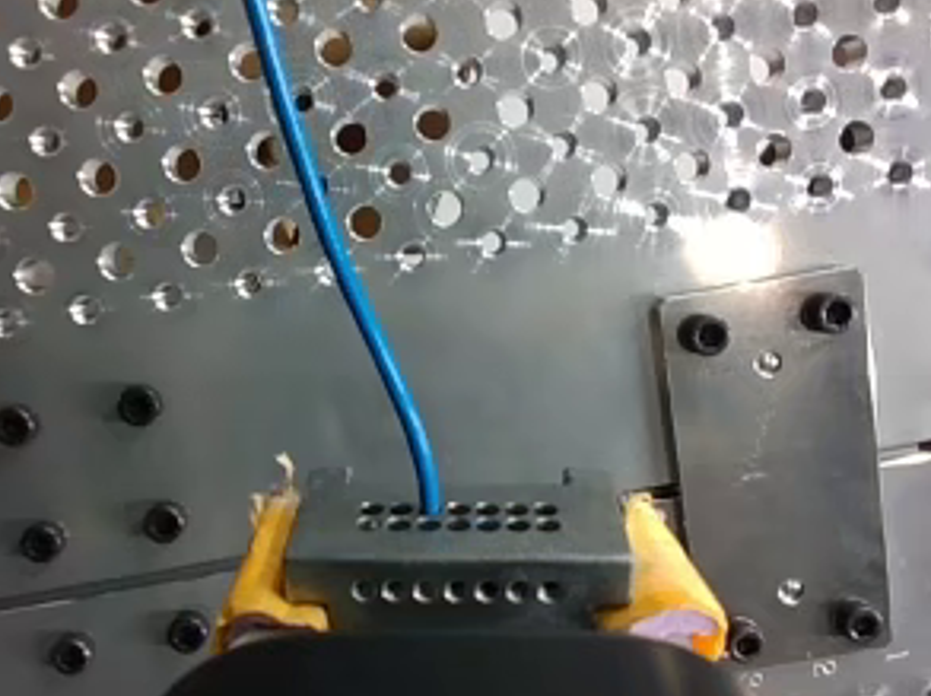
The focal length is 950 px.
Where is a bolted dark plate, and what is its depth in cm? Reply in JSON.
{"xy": [764, 456], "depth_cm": 24.2}
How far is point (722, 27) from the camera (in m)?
0.226
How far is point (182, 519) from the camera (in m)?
0.241
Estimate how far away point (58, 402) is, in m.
0.237
